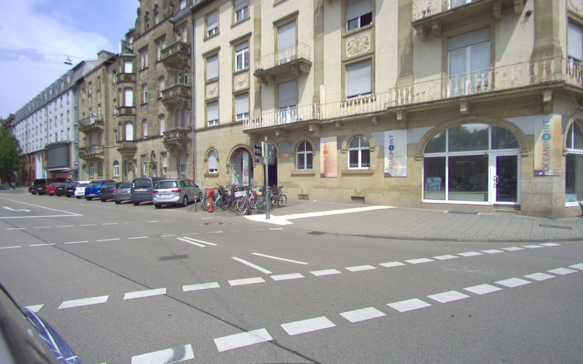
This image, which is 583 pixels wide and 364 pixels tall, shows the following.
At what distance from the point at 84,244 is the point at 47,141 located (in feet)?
211

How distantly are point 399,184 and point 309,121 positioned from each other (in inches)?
230

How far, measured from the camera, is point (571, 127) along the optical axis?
11454 mm

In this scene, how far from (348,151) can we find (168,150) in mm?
17718

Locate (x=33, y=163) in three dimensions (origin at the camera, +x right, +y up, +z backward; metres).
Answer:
(-55.32, 3.69, -66.05)

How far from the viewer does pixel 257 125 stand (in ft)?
68.4

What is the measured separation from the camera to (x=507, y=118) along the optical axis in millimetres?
11857

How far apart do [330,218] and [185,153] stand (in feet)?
58.7

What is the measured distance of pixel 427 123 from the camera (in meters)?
13.8

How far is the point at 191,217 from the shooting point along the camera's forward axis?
542 inches

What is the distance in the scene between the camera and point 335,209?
48.2 feet

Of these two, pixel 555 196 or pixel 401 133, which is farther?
pixel 401 133

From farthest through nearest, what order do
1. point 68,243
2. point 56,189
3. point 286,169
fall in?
point 56,189
point 286,169
point 68,243

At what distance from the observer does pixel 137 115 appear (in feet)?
108

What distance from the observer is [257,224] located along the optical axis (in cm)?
1115

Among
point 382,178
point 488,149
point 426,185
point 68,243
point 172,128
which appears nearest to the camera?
point 68,243

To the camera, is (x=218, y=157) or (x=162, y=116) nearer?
(x=218, y=157)

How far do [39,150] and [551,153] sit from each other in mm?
79105

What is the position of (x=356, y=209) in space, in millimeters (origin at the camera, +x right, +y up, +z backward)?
(3293, -1311, -14332)

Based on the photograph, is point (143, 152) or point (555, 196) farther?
point (143, 152)

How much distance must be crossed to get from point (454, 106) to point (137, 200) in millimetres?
18343

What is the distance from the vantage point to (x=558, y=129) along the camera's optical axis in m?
11.0

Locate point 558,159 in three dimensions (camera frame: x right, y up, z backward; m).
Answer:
(9.84, 0.77, -10.99)
